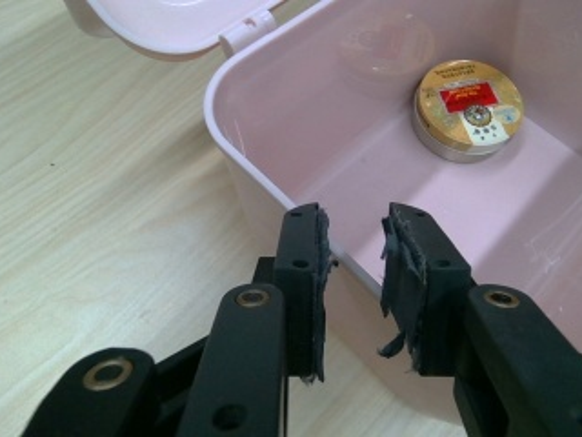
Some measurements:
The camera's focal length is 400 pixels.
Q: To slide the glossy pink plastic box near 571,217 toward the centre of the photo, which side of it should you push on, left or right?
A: Right
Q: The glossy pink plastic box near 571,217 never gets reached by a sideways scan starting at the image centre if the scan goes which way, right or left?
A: Left
